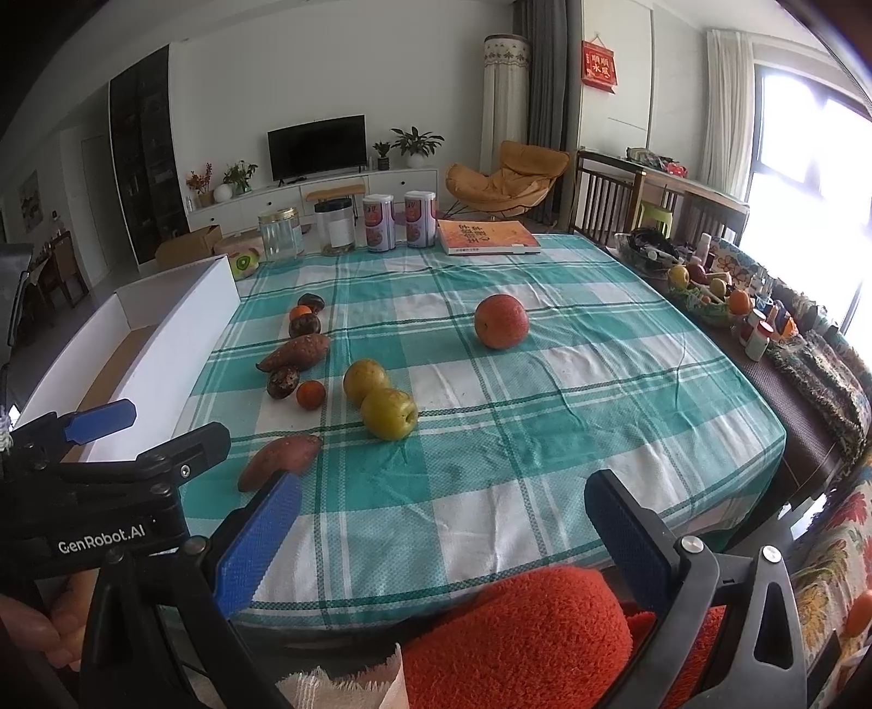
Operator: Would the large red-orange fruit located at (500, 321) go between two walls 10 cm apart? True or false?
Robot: True
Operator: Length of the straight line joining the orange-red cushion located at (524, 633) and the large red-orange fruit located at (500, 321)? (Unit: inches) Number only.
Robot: 12.8
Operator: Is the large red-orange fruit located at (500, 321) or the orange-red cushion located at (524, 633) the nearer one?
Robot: orange-red cushion
